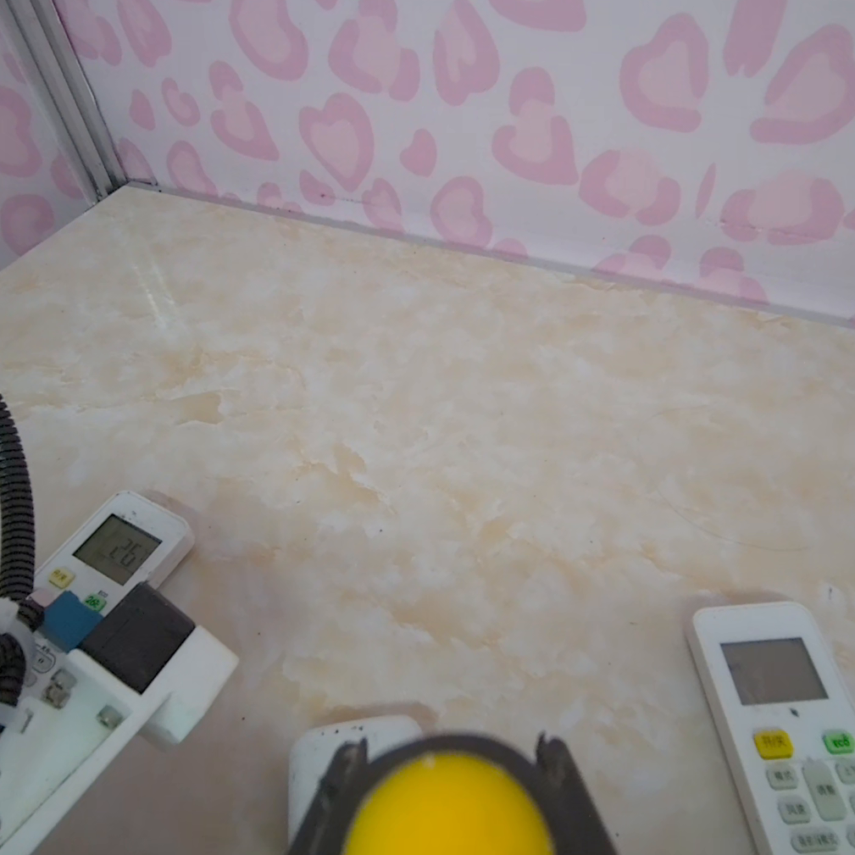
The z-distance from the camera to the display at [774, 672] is 10 inches.
